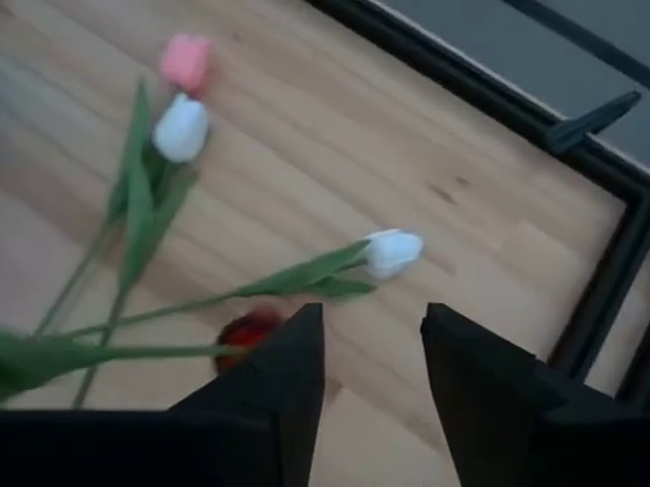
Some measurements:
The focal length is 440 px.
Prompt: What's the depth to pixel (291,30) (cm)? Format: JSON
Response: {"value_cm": 37.4}

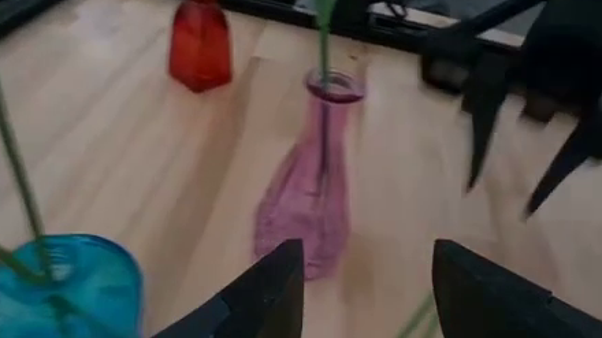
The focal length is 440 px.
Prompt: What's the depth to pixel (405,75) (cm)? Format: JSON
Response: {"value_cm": 59.4}

